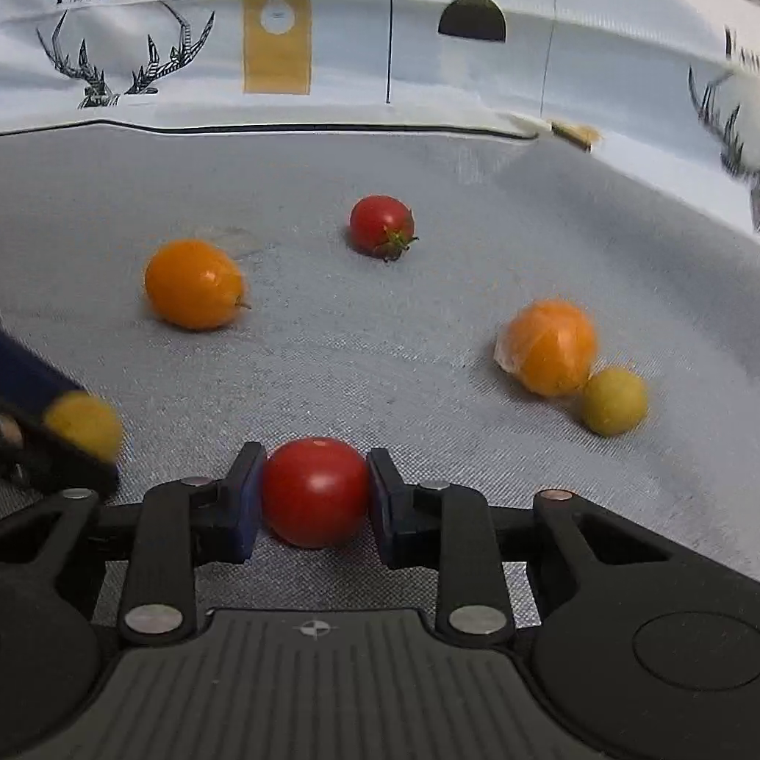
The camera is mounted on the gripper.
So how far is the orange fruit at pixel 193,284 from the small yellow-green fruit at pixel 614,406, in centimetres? They're about 16.3 centimetres apart.
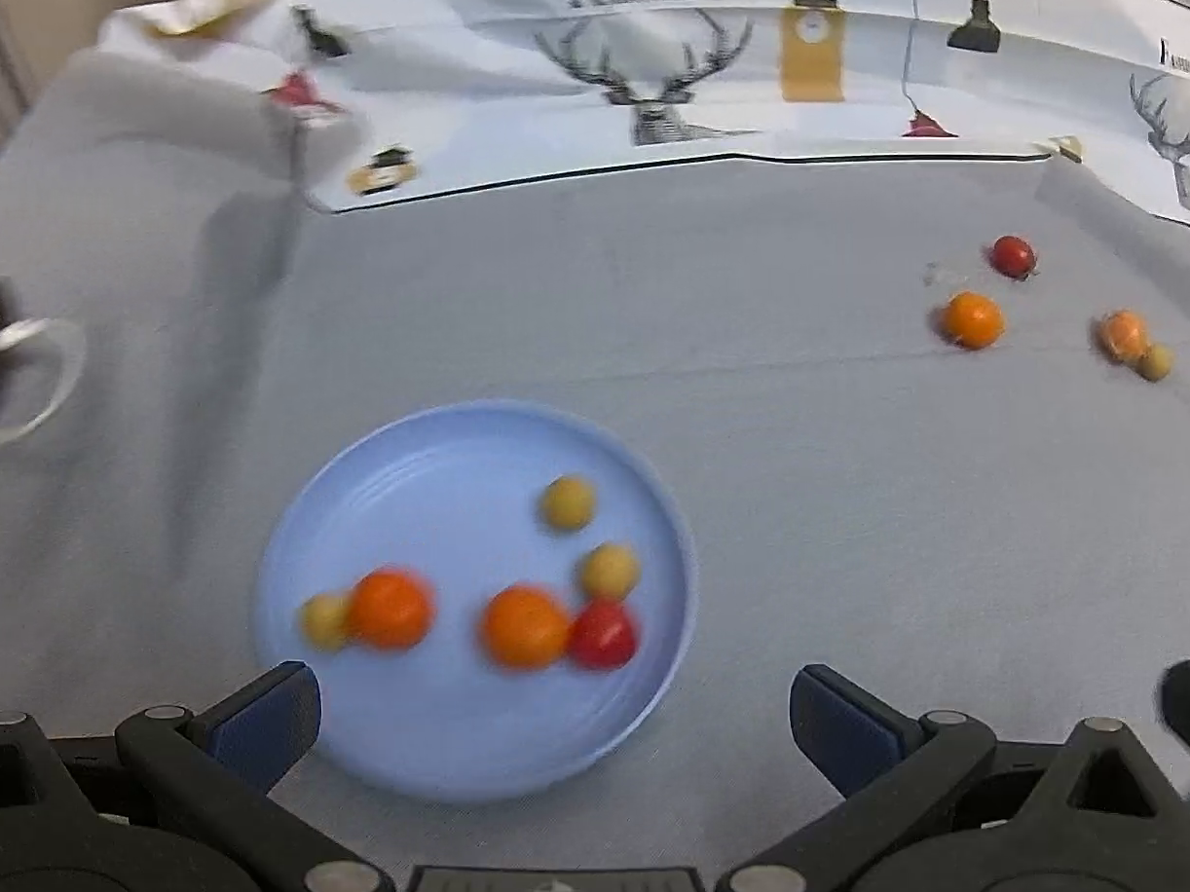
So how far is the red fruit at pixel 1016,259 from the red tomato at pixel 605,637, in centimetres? They're about 42.1 centimetres apart.
